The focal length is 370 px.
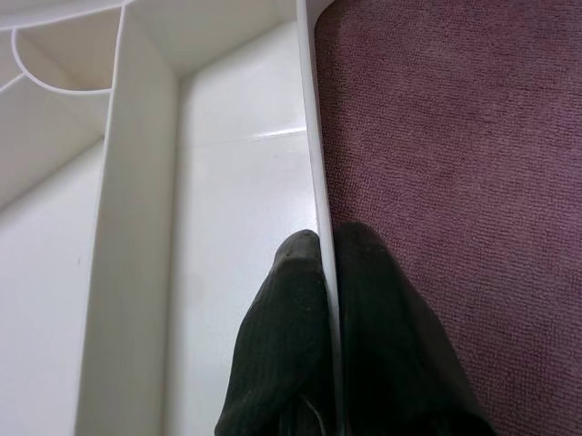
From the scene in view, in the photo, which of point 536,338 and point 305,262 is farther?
point 536,338

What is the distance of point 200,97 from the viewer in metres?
0.159

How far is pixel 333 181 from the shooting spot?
124 millimetres

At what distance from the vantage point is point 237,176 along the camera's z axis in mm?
141

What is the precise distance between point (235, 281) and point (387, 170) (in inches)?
2.49

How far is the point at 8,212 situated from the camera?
0.164 meters

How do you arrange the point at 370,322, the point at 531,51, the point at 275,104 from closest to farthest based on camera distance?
1. the point at 370,322
2. the point at 531,51
3. the point at 275,104

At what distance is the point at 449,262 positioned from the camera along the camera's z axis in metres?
0.108

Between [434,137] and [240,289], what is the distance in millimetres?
82

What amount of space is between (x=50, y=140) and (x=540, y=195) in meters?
0.182

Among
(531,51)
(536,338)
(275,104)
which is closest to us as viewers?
(536,338)

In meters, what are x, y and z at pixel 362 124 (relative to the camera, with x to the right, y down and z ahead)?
(0.023, -0.032, 0.129)

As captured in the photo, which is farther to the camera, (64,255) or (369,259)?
(64,255)

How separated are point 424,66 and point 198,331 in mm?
121

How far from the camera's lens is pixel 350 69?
5.39 inches

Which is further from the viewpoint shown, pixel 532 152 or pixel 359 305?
pixel 532 152

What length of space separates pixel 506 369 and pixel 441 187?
0.176ft

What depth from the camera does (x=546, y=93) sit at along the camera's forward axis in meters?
0.116

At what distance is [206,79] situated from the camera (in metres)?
0.162

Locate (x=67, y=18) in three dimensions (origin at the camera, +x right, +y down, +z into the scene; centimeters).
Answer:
(-8.7, -7.6, 14.0)

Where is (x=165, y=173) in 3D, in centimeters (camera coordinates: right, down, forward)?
(-5.1, -1.7, 14.4)

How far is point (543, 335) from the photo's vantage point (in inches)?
3.82

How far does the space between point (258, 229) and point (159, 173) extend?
0.045 m
